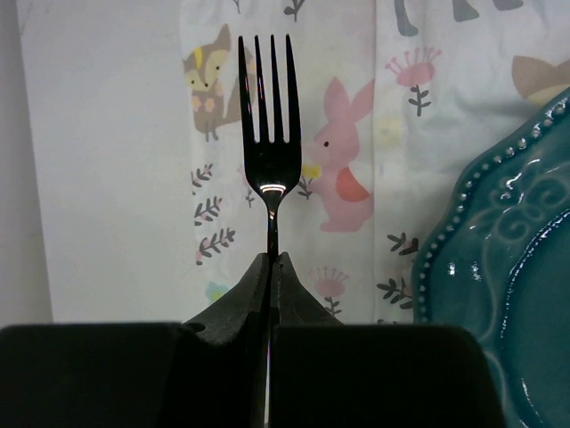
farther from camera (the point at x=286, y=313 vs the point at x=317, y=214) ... the point at x=317, y=214
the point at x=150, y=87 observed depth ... 25 centimetres
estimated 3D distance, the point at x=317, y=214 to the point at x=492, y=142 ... 9 centimetres
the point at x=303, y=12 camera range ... 18 centimetres
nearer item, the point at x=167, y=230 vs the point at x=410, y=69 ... the point at x=410, y=69
